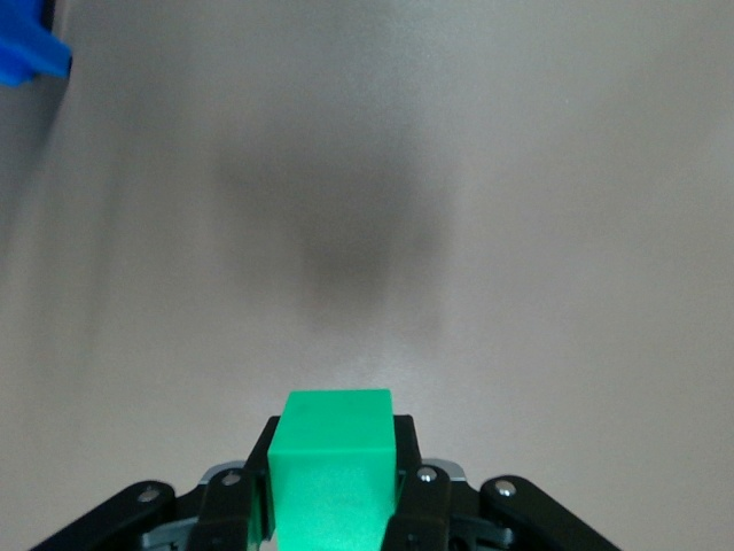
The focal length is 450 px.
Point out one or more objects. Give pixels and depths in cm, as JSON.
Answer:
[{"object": "green cube", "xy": [334, 471], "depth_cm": 11.7}]

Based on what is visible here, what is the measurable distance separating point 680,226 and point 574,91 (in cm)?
10.6

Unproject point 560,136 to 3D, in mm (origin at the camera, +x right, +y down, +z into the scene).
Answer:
(116, -86, 268)

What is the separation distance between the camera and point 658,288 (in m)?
0.271

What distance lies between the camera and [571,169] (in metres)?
0.269

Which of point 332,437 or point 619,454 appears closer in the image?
point 332,437

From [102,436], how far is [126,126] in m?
0.188

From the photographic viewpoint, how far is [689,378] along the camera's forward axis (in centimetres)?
27.2

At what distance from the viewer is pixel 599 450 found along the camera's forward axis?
273mm

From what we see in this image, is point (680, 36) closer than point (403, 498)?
No

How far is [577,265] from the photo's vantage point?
0.886ft

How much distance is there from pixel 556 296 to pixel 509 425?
84 mm

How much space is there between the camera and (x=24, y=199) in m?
0.264

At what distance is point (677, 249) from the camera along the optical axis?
0.888 feet

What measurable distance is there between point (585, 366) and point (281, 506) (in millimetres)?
218

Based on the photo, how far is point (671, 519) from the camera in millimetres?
274

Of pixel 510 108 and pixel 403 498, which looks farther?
pixel 510 108

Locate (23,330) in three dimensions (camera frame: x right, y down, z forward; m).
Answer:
(-0.210, 0.032, 0.266)
